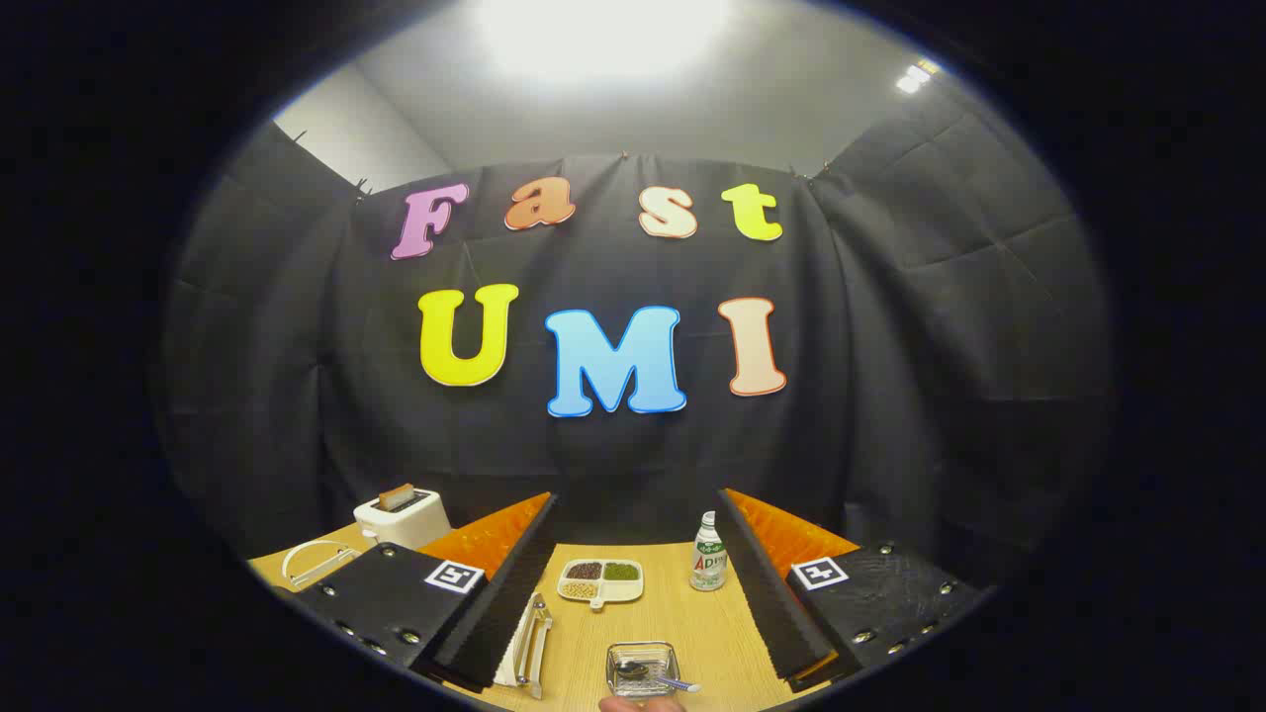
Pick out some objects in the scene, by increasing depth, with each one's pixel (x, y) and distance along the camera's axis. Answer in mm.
- white divided plate: [608, 591]; 430 mm
- white toaster: [413, 518]; 431 mm
- yellow letter U: [437, 308]; 735 mm
- blue letter M: [645, 349]; 775 mm
- orange letter a: [546, 200]; 785 mm

